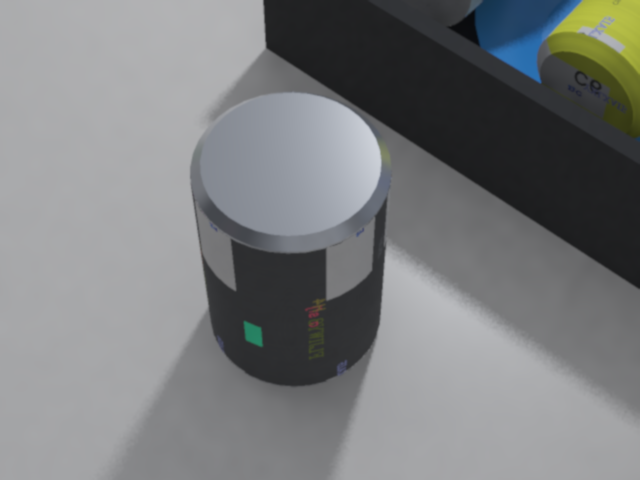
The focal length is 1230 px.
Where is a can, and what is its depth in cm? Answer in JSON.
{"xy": [292, 235], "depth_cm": 43.0}
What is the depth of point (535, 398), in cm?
51.7
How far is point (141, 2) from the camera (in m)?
0.65
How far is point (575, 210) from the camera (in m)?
0.54
